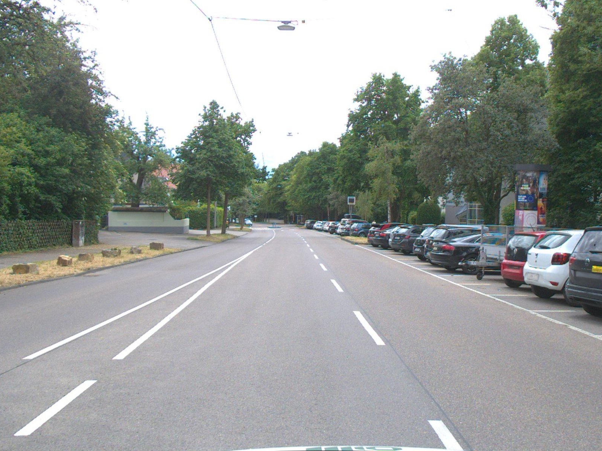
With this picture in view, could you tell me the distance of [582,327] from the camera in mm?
9538

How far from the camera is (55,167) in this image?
2504 centimetres

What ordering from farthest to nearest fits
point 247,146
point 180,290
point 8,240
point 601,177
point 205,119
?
1. point 247,146
2. point 205,119
3. point 601,177
4. point 8,240
5. point 180,290

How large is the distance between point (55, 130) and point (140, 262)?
703 centimetres

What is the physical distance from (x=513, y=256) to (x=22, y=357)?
38.9 ft

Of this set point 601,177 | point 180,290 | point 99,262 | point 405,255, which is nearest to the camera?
point 180,290

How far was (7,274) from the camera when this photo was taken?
15.7m

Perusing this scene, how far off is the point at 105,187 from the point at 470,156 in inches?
731

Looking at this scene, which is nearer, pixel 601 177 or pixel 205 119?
pixel 601 177

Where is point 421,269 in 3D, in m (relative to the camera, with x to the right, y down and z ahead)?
(4.18, 1.45, 20.95)

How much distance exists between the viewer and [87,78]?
2607 centimetres

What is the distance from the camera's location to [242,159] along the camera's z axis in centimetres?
4453

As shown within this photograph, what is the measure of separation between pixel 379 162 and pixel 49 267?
33236 mm

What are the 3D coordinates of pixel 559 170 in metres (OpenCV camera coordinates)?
(13.95, -2.83, 32.25)

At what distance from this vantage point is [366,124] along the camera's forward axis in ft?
189

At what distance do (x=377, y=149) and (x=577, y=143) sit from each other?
26.4m

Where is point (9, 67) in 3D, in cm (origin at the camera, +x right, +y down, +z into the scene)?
(-564, -292, 1194)

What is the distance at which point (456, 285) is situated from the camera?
15.7 m

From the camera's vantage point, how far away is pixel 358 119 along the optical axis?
59.1m

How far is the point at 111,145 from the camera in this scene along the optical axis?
93.5 ft

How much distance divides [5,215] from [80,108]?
5.92 metres

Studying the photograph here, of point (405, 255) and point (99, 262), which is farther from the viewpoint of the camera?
point (405, 255)
